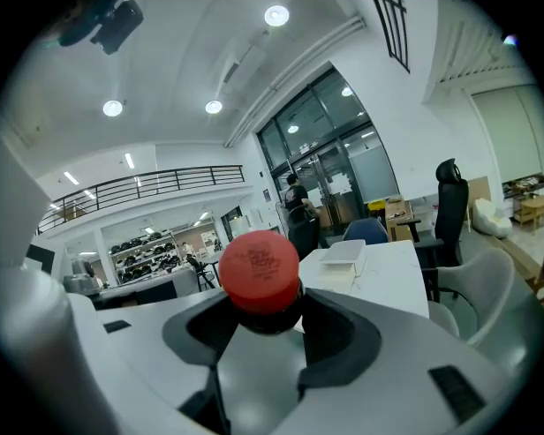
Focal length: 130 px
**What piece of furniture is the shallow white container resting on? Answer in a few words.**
a white table

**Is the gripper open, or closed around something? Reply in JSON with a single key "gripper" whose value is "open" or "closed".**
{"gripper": "closed"}

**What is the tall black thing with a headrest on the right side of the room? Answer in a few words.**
an office chair

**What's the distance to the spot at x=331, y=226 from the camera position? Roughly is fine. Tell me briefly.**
12 feet from the camera.

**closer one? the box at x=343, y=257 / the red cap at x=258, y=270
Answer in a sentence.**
The red cap is closer.

